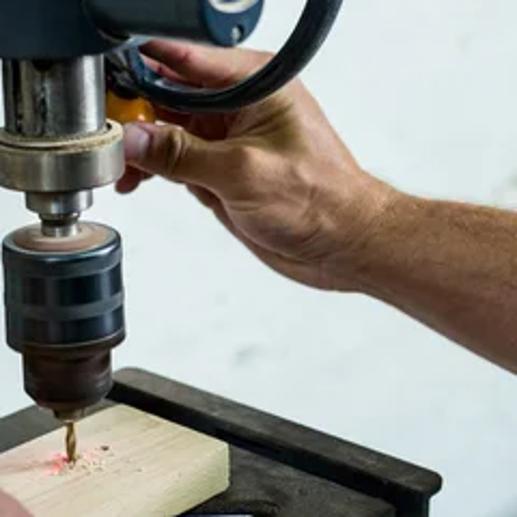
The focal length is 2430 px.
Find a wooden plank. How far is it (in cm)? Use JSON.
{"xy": [113, 477], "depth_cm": 120.1}
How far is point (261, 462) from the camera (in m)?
1.258
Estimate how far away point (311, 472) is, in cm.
124.0
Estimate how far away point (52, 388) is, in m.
1.058
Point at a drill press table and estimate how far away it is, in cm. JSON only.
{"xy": [268, 485], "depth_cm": 122.1}
